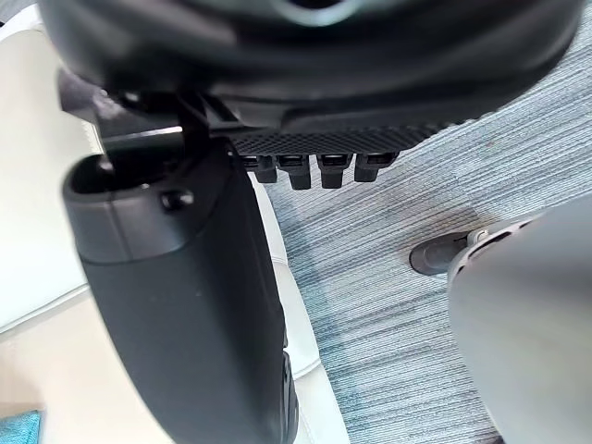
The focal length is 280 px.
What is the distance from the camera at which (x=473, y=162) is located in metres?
0.539

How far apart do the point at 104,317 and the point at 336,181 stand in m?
0.096

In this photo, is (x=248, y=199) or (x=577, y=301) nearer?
(x=248, y=199)

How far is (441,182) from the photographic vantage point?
21.71 inches

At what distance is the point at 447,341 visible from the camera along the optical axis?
0.533 metres

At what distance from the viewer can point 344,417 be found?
574 millimetres

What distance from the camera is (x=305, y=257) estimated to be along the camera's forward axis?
0.622m

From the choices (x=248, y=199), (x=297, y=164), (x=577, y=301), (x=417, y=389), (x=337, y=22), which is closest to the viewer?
(x=337, y=22)

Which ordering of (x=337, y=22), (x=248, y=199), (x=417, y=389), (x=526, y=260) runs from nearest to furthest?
1. (x=337, y=22)
2. (x=248, y=199)
3. (x=526, y=260)
4. (x=417, y=389)

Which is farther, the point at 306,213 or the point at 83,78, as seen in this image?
the point at 306,213

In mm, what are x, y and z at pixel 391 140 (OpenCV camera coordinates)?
(24, -23, 76)

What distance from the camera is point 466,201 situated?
53.3 centimetres

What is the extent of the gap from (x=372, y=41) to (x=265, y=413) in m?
0.075

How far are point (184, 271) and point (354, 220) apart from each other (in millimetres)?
568

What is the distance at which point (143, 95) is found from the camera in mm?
47

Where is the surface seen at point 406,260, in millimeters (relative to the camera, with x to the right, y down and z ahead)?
(208, 69, 557)

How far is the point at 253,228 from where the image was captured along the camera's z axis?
64mm

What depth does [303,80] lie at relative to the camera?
4.5 cm

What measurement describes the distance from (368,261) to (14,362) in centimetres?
55.8

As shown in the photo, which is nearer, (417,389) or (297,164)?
(297,164)

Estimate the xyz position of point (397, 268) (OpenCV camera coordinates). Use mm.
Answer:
(191, 86, 561)

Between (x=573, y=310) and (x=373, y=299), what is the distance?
0.436 metres

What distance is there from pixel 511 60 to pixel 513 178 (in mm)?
595
